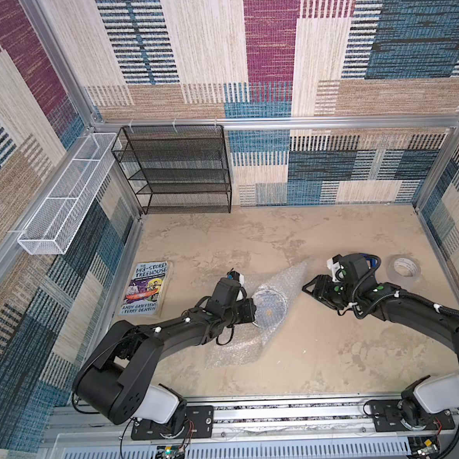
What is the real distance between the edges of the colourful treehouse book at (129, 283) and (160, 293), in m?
0.120
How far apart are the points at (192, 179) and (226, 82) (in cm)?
40.9
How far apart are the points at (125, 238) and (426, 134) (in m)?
1.195
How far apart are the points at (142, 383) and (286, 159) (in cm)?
86.7
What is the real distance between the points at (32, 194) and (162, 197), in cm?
51.3
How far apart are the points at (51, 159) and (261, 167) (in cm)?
65.1
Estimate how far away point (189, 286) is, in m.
1.010
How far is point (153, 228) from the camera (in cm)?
116.3
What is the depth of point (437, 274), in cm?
104.4
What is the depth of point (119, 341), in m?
0.469
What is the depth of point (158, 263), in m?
1.029
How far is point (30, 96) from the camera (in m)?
0.715
